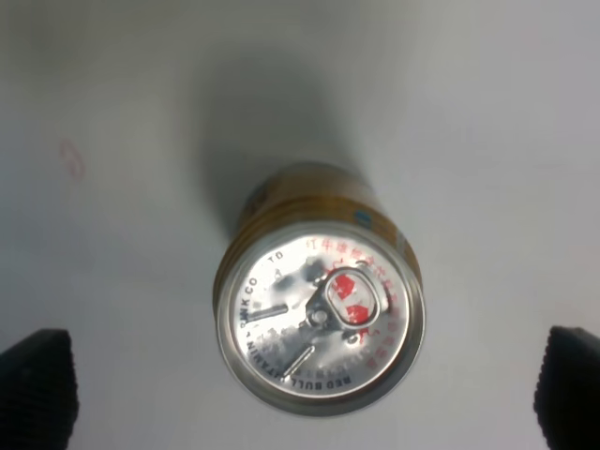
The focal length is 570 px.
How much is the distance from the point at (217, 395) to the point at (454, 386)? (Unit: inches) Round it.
Just about 4 inches.

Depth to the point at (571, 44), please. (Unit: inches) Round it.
Close to 9 inches.

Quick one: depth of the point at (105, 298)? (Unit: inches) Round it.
10 inches from the camera.

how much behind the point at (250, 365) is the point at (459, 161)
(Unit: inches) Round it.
3 inches, approximately.

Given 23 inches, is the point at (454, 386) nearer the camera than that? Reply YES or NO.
YES

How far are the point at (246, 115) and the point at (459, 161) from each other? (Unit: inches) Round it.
Around 4 inches, point to point.

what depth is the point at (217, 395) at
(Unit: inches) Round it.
Somewhere near 10 inches.

